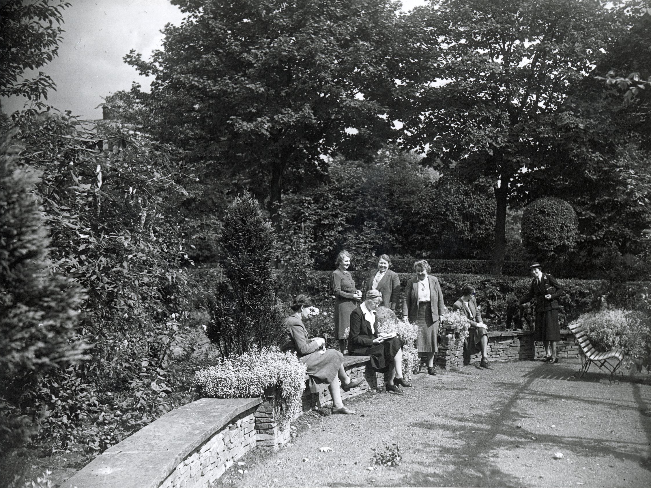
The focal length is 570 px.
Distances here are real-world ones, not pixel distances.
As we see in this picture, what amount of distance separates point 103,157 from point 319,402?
12.4 ft

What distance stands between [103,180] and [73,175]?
2.30 feet

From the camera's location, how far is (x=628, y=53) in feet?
41.6

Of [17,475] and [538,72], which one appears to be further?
[538,72]

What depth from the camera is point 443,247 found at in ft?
69.4

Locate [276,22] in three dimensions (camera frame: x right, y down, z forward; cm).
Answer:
(-134, -603, 1563)

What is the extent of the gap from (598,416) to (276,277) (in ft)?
13.3

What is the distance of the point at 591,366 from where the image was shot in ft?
33.4

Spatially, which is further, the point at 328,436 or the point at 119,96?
the point at 119,96

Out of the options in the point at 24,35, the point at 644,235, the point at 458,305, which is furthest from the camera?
the point at 458,305

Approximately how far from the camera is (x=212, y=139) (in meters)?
16.8

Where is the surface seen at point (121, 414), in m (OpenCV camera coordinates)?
(-2.03, 1.70, 5.73)

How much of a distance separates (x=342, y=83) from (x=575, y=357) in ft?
31.9

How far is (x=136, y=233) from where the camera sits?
5885 mm

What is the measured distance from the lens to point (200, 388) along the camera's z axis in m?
5.79

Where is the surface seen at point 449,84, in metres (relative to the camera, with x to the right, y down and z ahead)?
(3.42, -4.43, 15.92)

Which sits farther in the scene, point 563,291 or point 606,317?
point 563,291

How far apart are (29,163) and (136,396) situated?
245 cm

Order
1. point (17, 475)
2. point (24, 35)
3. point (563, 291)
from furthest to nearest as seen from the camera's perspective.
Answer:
1. point (563, 291)
2. point (24, 35)
3. point (17, 475)

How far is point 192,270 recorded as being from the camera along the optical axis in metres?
15.4

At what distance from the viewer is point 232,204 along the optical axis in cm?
633

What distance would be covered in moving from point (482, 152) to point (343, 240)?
5018 mm

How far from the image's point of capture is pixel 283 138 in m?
16.8
